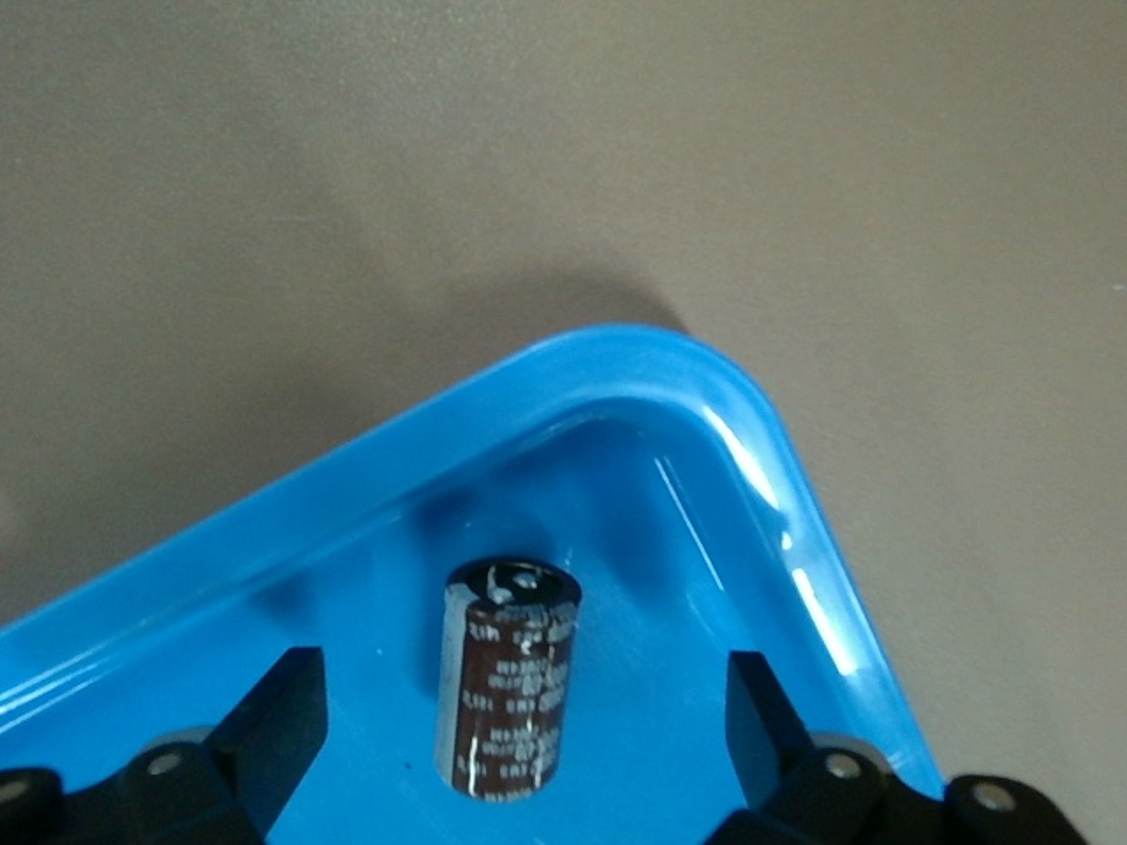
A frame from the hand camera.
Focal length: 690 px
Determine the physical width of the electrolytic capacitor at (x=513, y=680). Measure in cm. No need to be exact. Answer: around 3 centimeters
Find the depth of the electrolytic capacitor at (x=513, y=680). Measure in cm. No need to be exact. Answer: around 14 centimeters
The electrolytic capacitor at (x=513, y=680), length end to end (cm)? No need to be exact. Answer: around 5 centimeters
